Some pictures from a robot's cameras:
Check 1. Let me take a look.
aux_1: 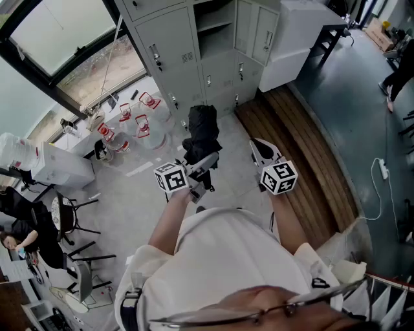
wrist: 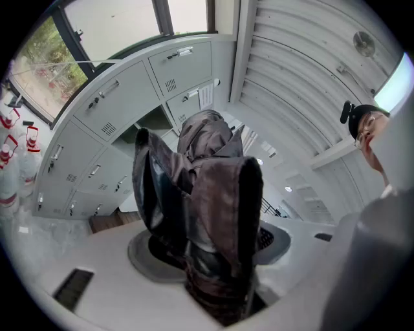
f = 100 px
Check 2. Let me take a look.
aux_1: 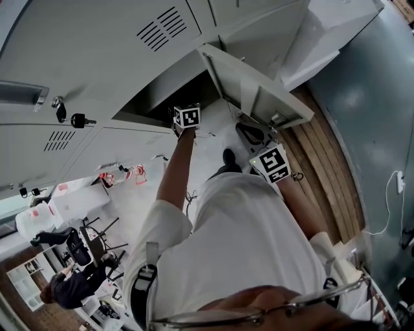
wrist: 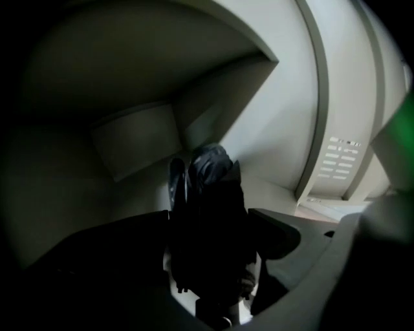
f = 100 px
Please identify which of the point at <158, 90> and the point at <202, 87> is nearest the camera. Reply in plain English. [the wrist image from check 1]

Of the point at <158, 90> and the point at <202, 87>, the camera is closer to the point at <158, 90>.

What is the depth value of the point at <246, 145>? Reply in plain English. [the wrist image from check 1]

The point at <246, 145> is at a depth of 5.48 m.

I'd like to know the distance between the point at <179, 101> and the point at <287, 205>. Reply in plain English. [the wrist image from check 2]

Going straight from the point at <179, 101> to the point at <287, 205> covers 0.38 m.

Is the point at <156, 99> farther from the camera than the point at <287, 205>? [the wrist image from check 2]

Yes

